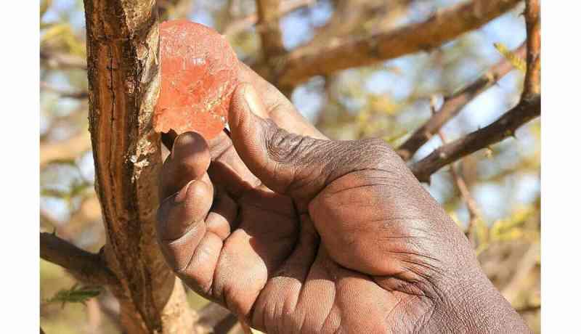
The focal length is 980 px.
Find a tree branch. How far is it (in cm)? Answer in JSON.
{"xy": [478, 139], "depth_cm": 58.7}
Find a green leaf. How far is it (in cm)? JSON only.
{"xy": [75, 295], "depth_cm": 53.7}
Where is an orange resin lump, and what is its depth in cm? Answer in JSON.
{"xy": [194, 79], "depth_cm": 49.2}
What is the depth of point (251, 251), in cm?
49.6
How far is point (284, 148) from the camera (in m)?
0.484
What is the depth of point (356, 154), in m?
0.487
